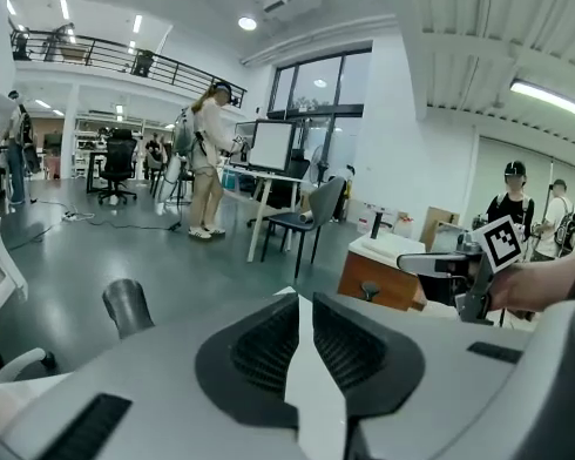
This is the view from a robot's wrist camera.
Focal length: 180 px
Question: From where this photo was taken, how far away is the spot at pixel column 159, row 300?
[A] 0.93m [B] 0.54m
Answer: [A]

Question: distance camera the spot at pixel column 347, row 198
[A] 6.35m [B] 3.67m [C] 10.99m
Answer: [B]

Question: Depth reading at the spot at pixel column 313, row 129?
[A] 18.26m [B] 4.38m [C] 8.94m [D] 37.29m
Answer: [B]

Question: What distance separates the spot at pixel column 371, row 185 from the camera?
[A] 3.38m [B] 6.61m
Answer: [A]

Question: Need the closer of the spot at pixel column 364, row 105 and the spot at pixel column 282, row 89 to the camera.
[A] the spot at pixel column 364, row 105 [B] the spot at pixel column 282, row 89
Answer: [A]

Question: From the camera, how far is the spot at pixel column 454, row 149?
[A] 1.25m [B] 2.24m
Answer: [B]

